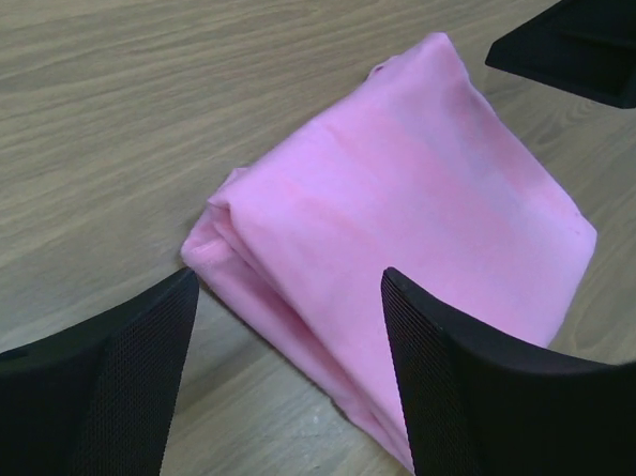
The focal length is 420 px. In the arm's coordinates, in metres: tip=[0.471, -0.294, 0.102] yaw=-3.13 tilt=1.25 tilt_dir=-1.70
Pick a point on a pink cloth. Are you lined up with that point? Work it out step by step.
Pink cloth: at (407, 177)
Spot straight below the gripper: (238, 305)
Gap right in the image ≈ 0.101 m
Gap up in the image ≈ 0.084 m
Image right, in the arm's axes = (cos(yaw), sin(yaw)) = (cos(-3.13), sin(-3.13)) = (-1.000, -0.012)
Image up, in the arm's axes = (-sin(yaw), cos(yaw)) = (0.012, -1.000)
Move = gap right * image right + gap up * image up = 0.101 * (-1.000, -0.012) + 0.084 * (0.012, -1.000) = (-0.100, -0.085) m
Goal = tip + move = (0.471, -0.294) + (-0.100, -0.085) = (0.371, -0.379) m
Distance to move = sqrt((-0.100)^2 + (-0.085)^2) = 0.131 m
Lined up (within 0.02 m)? 0.131 >= 0.02, so no
